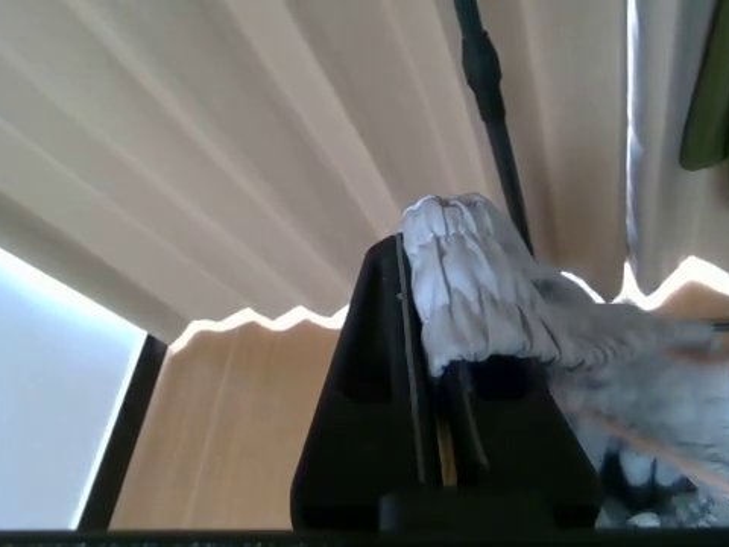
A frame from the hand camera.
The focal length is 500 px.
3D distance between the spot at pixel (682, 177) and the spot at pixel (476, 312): 33.7 inches
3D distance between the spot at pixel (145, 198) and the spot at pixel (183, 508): 38.6 inches
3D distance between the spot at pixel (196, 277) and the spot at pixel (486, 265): 49.1 inches
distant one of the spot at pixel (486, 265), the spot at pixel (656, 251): The spot at pixel (656, 251)
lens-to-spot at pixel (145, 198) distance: 39.3 inches
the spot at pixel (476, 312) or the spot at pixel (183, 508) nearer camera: The spot at pixel (476, 312)
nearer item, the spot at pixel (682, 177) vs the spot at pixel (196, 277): The spot at pixel (682, 177)
